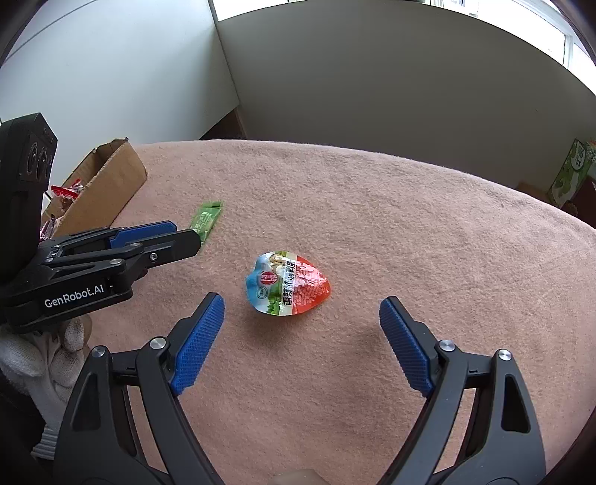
Q1. Would you say the egg packet at column 284, row 283 or the green wrapper is farther from the camera?
A1. Looks like the green wrapper.

Q2. Width of the egg packet at column 284, row 283 please.
A2. That'd be about 4.7 centimeters.

Q3. Need depth of the tan cloth from the camera.
A3. I'd estimate 12.2 centimeters.

